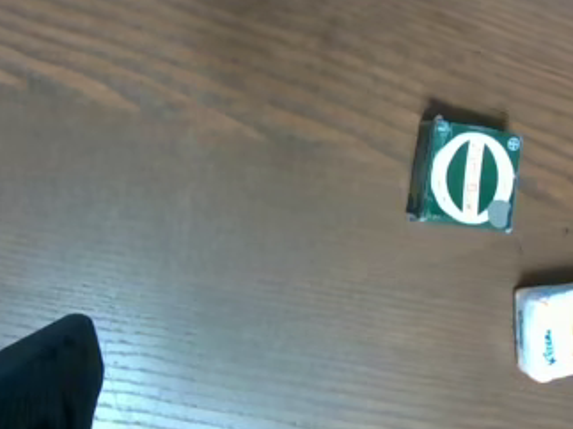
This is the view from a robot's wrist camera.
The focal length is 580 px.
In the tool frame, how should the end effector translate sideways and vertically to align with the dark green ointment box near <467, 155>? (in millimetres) 59 millimetres right, then 91 millimetres down
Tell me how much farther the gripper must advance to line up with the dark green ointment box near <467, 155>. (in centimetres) approximately 25.0 centimetres
